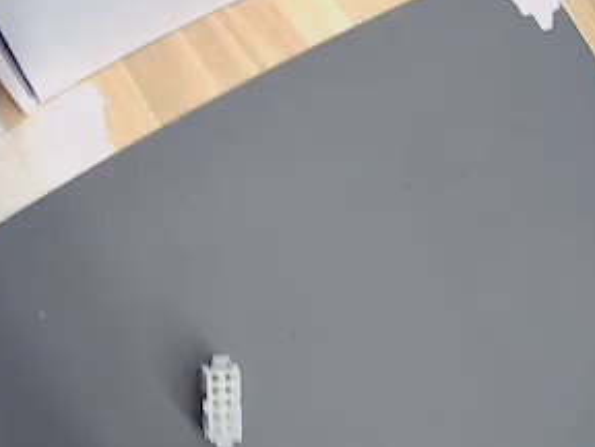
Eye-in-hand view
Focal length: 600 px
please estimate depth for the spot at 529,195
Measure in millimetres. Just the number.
230
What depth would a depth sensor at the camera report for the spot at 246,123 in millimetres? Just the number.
212
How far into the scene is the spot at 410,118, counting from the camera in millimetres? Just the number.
225
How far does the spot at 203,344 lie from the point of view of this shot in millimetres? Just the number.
194
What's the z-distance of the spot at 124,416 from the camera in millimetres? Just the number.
184
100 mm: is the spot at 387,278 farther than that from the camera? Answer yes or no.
yes
